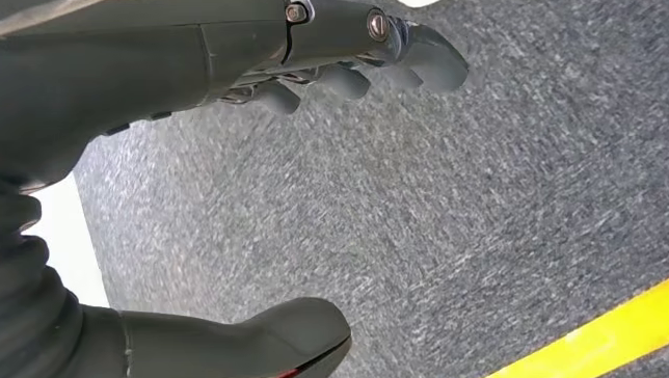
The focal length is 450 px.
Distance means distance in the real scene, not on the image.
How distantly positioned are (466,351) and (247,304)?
0.572 m

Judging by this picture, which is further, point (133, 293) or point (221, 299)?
point (133, 293)

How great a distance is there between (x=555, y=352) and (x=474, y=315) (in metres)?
0.124

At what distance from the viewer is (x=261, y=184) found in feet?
3.454

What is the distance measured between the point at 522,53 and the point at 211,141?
2.687 ft

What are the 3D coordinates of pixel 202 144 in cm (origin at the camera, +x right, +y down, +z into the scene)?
(-36.0, -12.0, 122.9)

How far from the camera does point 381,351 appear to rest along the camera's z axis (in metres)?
0.816

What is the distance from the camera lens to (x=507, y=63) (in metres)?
0.655

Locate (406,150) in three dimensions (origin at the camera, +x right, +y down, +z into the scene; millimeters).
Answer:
(126, -68, 777)

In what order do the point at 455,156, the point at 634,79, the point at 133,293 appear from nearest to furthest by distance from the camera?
1. the point at 634,79
2. the point at 455,156
3. the point at 133,293

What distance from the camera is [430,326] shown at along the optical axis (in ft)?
2.452

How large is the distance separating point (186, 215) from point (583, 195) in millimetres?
1031

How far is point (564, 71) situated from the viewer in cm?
60.2

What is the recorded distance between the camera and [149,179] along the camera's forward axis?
1443 millimetres

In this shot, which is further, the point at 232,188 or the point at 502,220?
the point at 232,188

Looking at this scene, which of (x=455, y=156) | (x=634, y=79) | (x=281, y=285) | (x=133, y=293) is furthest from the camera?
(x=133, y=293)

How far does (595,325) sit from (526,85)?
0.342 m

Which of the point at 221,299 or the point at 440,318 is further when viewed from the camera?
the point at 221,299

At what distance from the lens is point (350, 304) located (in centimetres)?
86.9

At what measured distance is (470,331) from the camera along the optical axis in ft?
2.292

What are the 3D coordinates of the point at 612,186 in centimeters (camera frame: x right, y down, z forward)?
(35.8, -0.3, 56.4)

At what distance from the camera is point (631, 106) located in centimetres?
55.0
